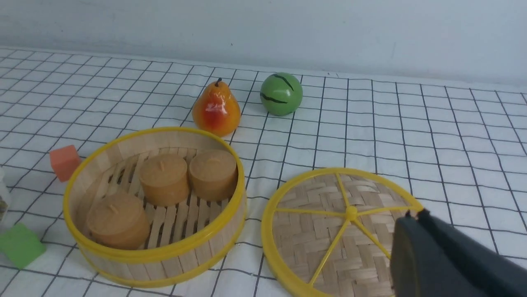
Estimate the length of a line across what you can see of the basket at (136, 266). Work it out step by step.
Real size ~ 20.1 cm
Opposite edges: (69, 229), (244, 185)
Size in pixels = sqrt((244 - 69)**2 + (229 - 185)**2) = 180 px
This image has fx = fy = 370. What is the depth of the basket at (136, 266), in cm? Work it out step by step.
Depth = focal length * real size / size in pixels = 370 * 20.1 / 180 = 41.3 cm
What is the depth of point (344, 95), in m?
0.730
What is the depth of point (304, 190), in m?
0.519
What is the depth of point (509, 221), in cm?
49.7
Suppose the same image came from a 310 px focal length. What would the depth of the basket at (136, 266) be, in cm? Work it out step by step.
Depth = focal length * real size / size in pixels = 310 * 20.1 / 180 = 34.6 cm
